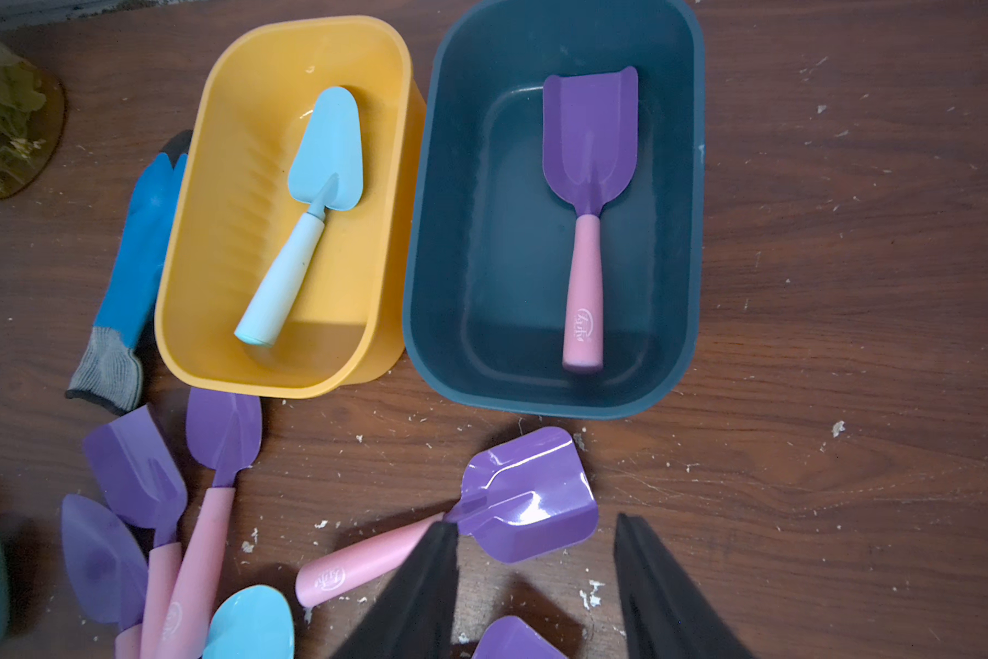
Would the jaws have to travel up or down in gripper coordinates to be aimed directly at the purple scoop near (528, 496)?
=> Down
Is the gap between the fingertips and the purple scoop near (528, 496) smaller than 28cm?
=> Yep
